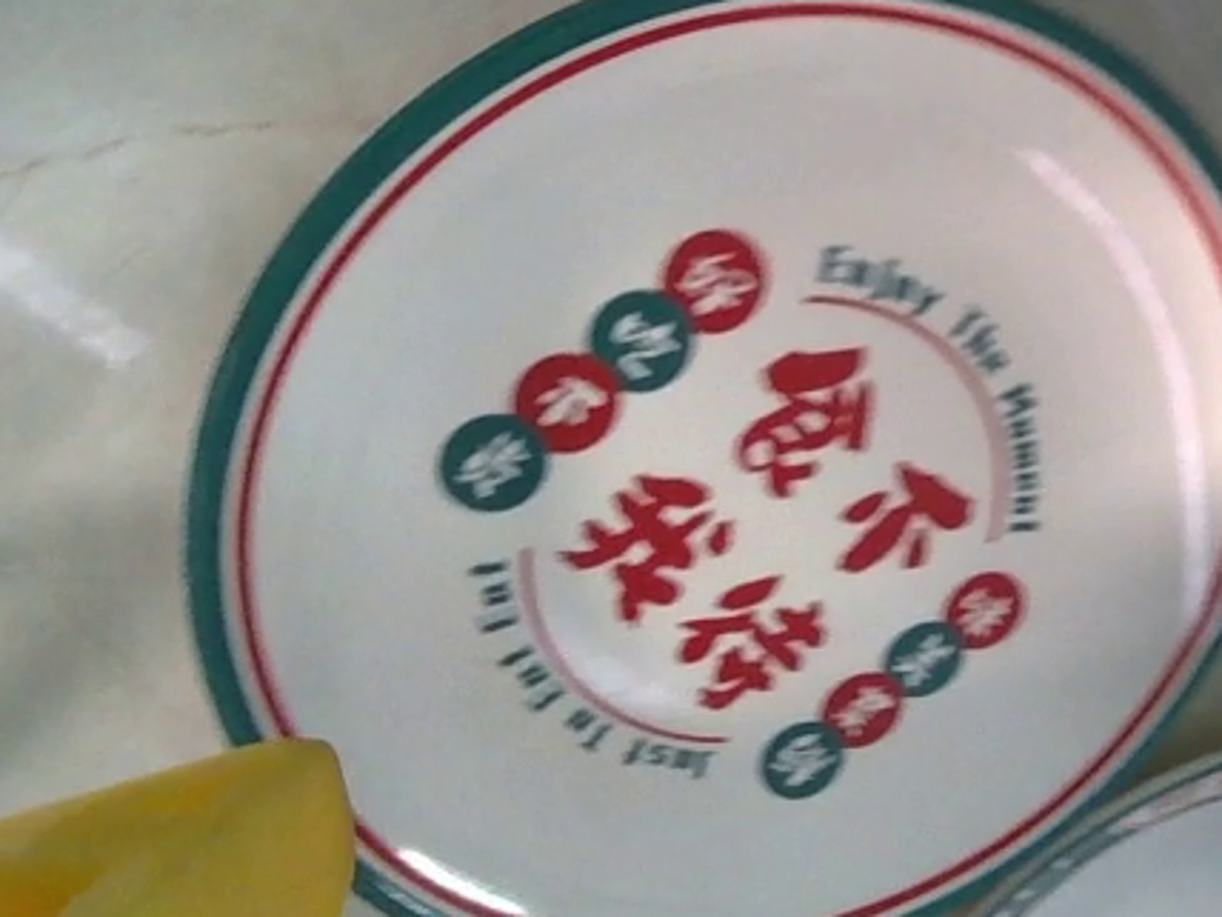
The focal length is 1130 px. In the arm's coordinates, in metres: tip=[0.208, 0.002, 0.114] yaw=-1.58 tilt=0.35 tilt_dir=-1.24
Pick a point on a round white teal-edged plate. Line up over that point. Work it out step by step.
Round white teal-edged plate: pixel (732, 475)
Where the gripper would land: (596, 415)
Gap right in the picture ≈ 0.022 m
Gap up in the picture ≈ -0.014 m
Picture right, in the arm's axes = (cos(yaw), sin(yaw)) = (cos(-1.58), sin(-1.58)) = (-0.009, -1.000)
Picture up, in the arm's axes = (-sin(yaw), cos(yaw)) = (1.000, -0.009)
Move = gap right × picture right + gap up × picture up = 0.022 × (-0.009, -1.000) + (-0.014) × (1.000, -0.009) = (-0.014, -0.022) m
New position = tip + move = (0.208, 0.002) + (-0.014, -0.022) = (0.194, -0.020) m
Distance to move = √((-0.014)² + (-0.022)²) = 0.026 m
Already lined up (within 0.02 m)? 0.026 ≥ 0.02, so no
